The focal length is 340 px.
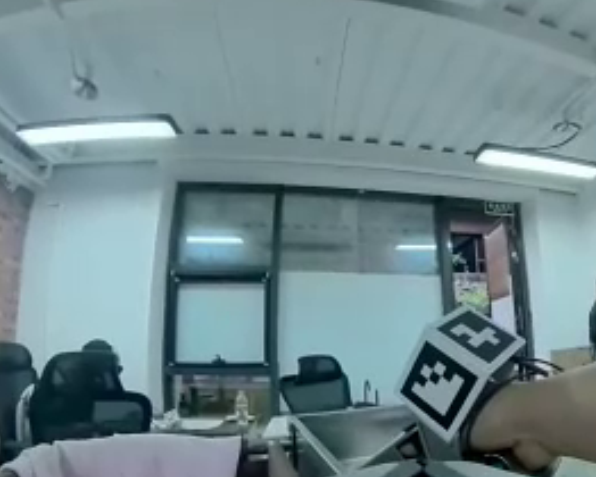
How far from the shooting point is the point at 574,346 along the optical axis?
2.590 m

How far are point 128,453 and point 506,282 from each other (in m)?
3.622

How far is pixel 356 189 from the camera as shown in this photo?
3.473 metres

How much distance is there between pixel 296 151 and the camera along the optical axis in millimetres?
3122

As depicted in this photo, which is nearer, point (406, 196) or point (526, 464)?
point (526, 464)

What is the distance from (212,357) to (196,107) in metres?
2.054

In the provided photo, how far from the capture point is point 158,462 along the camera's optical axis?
40.2 centimetres

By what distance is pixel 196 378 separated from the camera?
9.843ft

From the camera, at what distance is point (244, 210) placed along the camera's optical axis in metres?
3.438

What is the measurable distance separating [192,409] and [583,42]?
11.170 ft

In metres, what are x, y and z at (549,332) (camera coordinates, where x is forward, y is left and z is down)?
(2.691, -2.444, 0.915)

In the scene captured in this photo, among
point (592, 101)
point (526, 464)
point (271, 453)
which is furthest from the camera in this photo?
point (592, 101)

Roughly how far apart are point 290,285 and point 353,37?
6.800 ft

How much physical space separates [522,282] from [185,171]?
356.8 centimetres

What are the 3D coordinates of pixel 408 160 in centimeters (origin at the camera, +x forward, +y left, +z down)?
(307.4, -97.4, -75.0)

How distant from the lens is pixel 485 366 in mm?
198

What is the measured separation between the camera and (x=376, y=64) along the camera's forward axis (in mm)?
2220

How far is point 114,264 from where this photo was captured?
297.9 cm

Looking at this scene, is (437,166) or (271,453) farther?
(437,166)

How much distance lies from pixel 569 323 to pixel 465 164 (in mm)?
2012

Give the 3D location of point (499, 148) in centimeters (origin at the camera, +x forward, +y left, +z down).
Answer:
(218.2, -139.1, -70.6)

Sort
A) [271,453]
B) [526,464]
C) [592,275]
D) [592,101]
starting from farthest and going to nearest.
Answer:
[592,275], [592,101], [271,453], [526,464]

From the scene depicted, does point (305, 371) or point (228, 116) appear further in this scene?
point (228, 116)
